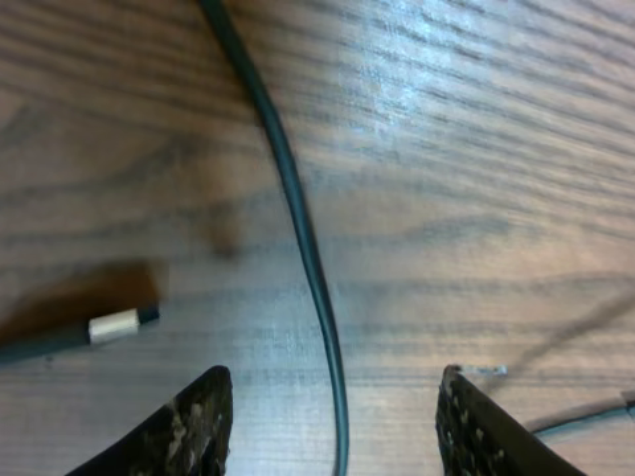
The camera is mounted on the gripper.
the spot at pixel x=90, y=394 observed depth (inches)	5.1
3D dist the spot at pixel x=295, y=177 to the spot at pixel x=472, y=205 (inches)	1.9
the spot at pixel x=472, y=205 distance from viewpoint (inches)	4.4
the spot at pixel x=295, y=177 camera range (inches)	4.1
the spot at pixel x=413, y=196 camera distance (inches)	4.3
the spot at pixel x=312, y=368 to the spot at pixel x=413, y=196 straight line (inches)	2.4
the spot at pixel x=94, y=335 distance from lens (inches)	4.7
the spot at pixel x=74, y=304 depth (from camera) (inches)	4.6
